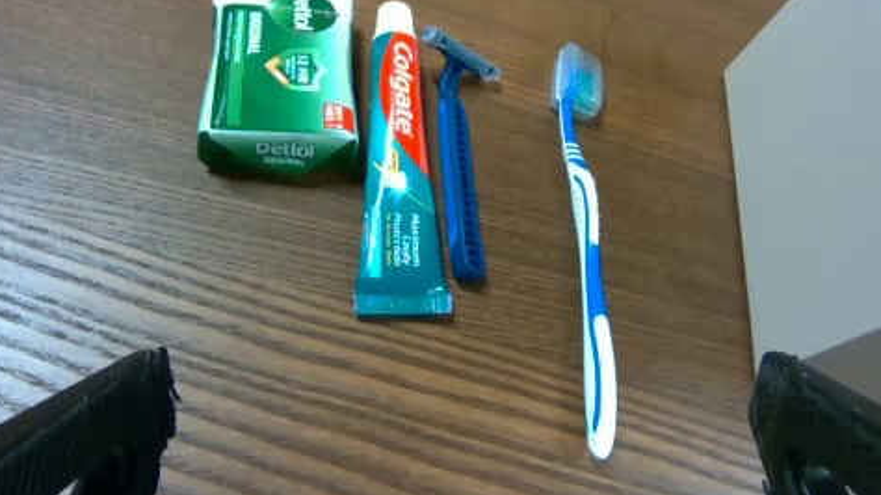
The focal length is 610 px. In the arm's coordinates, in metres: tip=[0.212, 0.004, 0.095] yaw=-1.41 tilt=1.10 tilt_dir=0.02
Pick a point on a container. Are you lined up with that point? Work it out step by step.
Container: at (837, 166)
Going straight down, the gripper lands at: (361, 481)
Offset right in the image ≈ 0.162 m
Offset up in the image ≈ 0.107 m
Image right, in the arm's axes = (cos(yaw), sin(yaw)) = (cos(-1.41), sin(-1.41)) = (0.160, -0.987)
Image up, in the arm's axes = (-sin(yaw), cos(yaw)) = (0.987, 0.160)
Move = offset right × image right + offset up × image up = 0.162 × (0.160, -0.987) + 0.107 × (0.987, 0.160) = (0.132, -0.143) m
Goal = tip + move = (0.212, 0.004) + (0.132, -0.143) = (0.344, -0.139) m
Distance to move = √(0.132² + (-0.143)²) = 0.195 m
Lined up (within 0.02 m)? 0.195 ≥ 0.02, so no
